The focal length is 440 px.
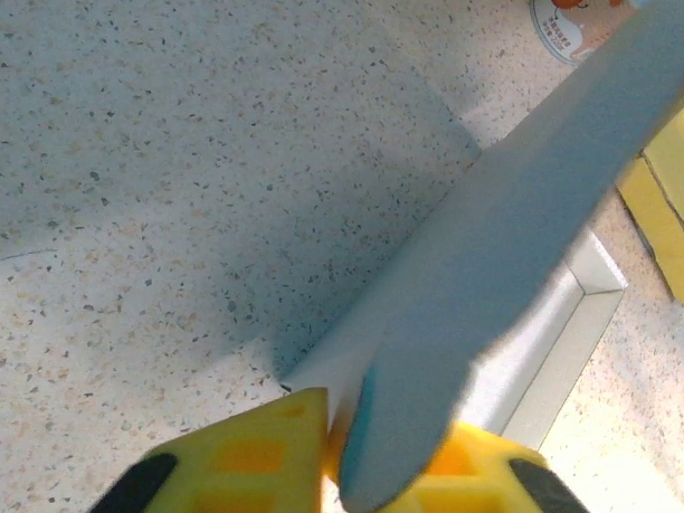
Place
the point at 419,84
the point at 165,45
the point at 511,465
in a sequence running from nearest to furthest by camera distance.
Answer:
the point at 511,465
the point at 165,45
the point at 419,84

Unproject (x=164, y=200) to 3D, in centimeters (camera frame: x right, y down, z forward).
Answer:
(-8.2, -2.6, 20.0)

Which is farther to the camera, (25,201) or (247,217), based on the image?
(247,217)

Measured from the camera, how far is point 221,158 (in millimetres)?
214

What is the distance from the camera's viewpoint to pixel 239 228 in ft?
0.703

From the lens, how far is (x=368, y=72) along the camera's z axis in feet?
0.840

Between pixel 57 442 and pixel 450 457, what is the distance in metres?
0.174

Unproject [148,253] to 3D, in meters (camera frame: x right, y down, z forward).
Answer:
(-0.088, -0.002, 0.195)

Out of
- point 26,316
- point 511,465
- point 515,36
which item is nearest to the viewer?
point 511,465

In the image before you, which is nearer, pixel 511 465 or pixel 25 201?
pixel 511 465

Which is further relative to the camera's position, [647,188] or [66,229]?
[647,188]

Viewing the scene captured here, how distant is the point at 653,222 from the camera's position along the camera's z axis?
33.5 cm

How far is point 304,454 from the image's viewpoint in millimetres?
64

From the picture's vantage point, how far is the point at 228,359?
206 millimetres

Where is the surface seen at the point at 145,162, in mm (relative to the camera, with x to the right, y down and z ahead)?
(-91, -43, 198)

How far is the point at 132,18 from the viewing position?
0.202 meters

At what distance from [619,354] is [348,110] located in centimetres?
27.1

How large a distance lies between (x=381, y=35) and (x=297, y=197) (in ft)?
0.391

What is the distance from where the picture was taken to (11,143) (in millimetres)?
176

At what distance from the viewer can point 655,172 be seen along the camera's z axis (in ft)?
1.035

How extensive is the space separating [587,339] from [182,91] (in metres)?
0.282

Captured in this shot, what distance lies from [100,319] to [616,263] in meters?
0.353

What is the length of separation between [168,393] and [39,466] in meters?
0.053
